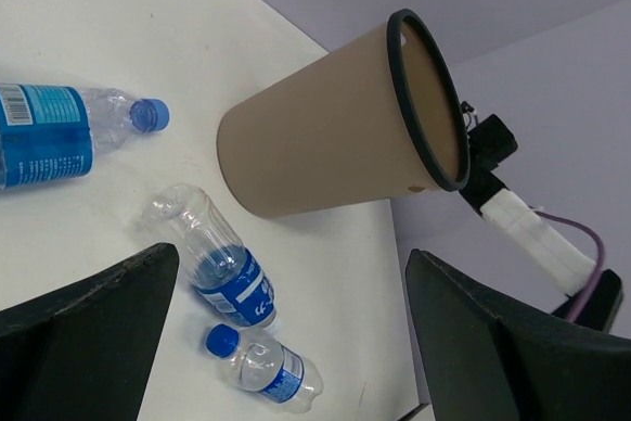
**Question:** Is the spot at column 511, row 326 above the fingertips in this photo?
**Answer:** No.

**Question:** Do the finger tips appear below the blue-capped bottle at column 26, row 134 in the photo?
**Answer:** Yes.

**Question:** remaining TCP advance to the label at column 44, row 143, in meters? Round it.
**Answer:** That'd be 0.14m.

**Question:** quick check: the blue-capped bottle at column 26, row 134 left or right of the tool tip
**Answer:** That's left.

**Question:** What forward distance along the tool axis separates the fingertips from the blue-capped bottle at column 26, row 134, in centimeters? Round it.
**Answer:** Roughly 14cm ahead of the tips.

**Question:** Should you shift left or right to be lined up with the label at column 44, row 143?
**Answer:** My answer: left.

